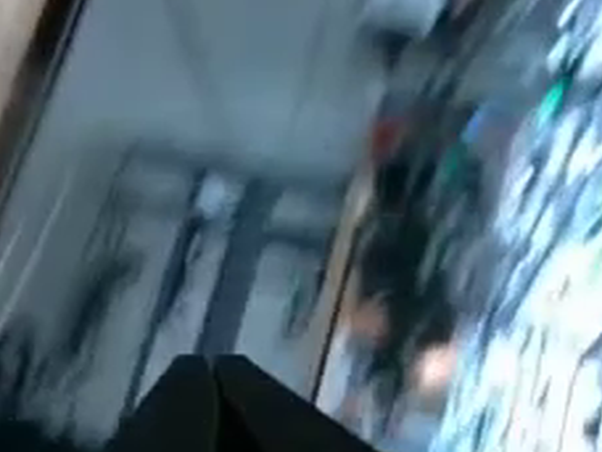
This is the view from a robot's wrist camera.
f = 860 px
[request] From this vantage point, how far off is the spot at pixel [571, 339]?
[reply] 10.0 feet, roughly.
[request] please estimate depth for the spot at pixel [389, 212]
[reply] 10.3 feet, roughly.
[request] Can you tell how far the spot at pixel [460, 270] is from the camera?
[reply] Estimated at 10.2 feet.
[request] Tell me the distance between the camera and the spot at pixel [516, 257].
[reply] Looks like 10.2 feet.
